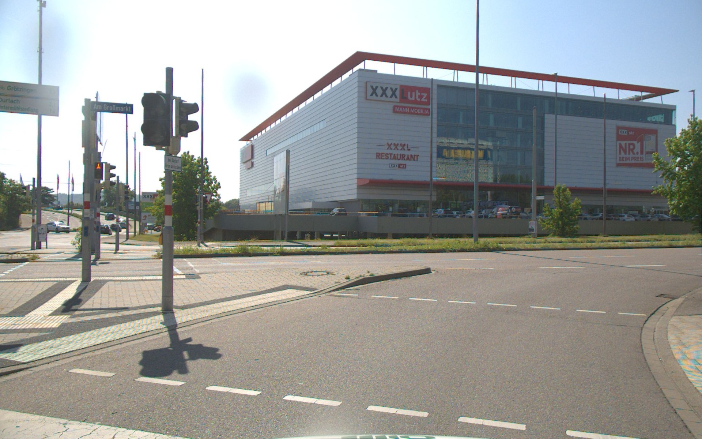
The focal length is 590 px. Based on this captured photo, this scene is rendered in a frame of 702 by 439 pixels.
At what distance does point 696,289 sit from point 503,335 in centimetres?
607

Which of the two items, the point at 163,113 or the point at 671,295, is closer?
the point at 163,113

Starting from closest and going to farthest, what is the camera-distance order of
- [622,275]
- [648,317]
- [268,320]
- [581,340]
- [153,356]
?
[153,356] < [581,340] < [268,320] < [648,317] < [622,275]

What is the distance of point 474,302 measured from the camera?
33.3 ft

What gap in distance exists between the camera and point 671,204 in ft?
181

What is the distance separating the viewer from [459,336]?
747cm

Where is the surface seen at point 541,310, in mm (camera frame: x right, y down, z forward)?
(2980, 1452, 9517)

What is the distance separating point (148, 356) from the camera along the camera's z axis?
6147mm

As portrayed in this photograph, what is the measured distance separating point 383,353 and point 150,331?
310 centimetres

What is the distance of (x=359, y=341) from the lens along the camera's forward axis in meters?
7.04

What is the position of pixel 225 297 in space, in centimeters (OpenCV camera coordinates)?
(-226, 134, 1017)

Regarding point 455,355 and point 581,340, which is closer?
point 455,355

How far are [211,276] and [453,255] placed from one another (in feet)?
34.8

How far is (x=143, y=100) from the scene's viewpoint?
27.9ft

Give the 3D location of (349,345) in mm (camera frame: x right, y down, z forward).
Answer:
(-89, 1455, 6960)

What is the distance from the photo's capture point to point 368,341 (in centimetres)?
707

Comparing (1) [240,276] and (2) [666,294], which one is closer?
(2) [666,294]

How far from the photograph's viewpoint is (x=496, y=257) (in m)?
20.0

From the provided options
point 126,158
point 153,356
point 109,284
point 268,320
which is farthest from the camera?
point 126,158

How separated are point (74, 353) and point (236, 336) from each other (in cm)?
181

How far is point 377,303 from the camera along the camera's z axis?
9997 millimetres

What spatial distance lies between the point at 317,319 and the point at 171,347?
237 centimetres

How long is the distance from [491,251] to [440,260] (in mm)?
4989
